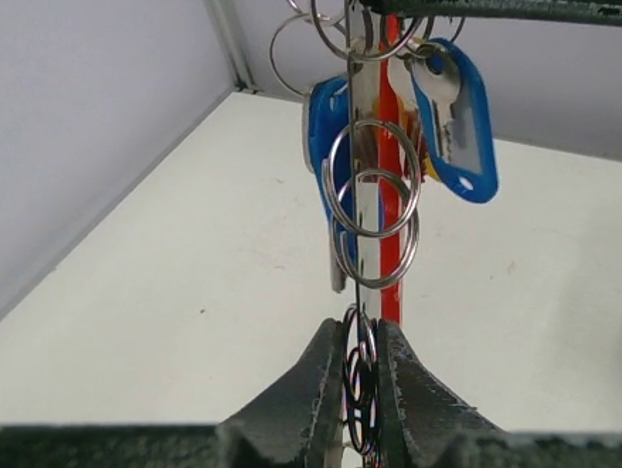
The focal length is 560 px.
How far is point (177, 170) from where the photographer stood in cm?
83.1

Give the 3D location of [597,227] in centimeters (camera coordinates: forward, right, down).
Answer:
(59.0, 31.8, -0.8)

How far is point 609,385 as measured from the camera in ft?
1.540

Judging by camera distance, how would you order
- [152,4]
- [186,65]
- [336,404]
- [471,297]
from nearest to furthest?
[336,404]
[471,297]
[152,4]
[186,65]

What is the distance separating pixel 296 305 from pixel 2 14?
0.460 meters

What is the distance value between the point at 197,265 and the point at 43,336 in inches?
7.58

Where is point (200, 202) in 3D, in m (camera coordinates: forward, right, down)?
(0.771, -0.147, -0.042)

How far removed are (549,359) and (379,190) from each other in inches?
17.67

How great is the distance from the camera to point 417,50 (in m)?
0.115

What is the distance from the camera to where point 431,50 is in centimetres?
11.4

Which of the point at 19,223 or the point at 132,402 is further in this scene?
the point at 19,223

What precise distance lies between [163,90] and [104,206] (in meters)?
0.199

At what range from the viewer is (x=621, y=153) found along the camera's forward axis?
704mm

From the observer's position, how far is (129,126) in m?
0.834

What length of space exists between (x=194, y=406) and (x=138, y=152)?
17.37 inches

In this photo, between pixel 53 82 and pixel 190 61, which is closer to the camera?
pixel 53 82

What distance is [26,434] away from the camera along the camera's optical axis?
35 mm

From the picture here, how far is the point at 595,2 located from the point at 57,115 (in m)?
0.743

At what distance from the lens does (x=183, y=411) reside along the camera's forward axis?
556 mm

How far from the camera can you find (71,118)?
0.756m

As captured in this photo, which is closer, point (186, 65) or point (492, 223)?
point (492, 223)

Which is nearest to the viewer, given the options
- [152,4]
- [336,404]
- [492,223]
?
[336,404]

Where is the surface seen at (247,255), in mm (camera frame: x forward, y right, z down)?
(682, -76, 27)
